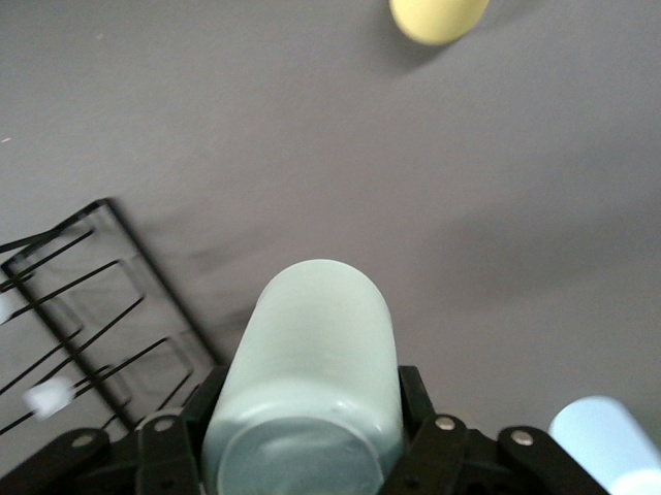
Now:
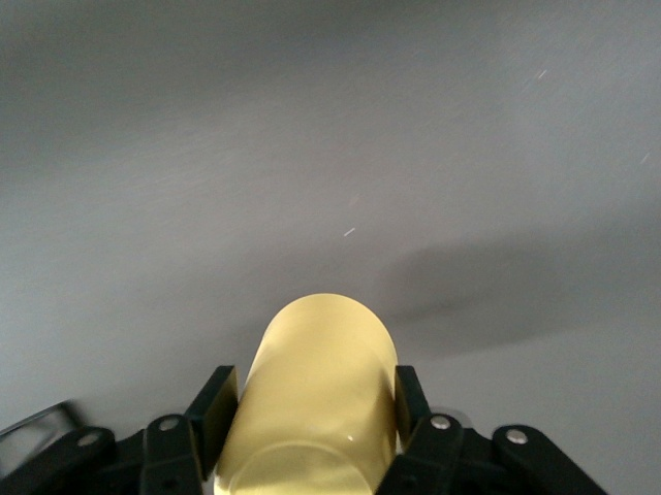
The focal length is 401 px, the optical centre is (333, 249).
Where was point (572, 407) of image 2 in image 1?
[583, 121]
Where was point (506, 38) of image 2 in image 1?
out of view
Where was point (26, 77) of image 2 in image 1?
out of view
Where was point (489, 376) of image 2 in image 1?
[511, 98]
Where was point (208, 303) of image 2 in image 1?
[258, 54]
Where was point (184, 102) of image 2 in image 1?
out of view
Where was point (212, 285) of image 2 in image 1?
[262, 34]
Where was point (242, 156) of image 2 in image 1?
out of view
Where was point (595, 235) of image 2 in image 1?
out of view
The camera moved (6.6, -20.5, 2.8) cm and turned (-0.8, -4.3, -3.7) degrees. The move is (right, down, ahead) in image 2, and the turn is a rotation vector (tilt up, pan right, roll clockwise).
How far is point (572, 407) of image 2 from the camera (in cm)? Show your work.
Same point in image 1: (583, 121)
Lens distortion: small
Without the rotation = (583, 121) rotated by (0.8, 4.3, 3.7) degrees = (637, 126)
Shift in y = 126 - 407 = -281 px
Pixels from centre = 126 - 249 = -123 px
Depth = (focal length · move down - pixels from centre · move ahead) / shift = (401 · (-20.5) - (-123) · 2.8) / (-281) = (-8220.5 - (-344.4)) / (-281) = -7876.1 / (-281) = 28.0 cm
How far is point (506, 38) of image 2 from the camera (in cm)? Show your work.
Same point in image 1: out of view, so can't triangulate
Depth by eye ≈ 22.3 cm
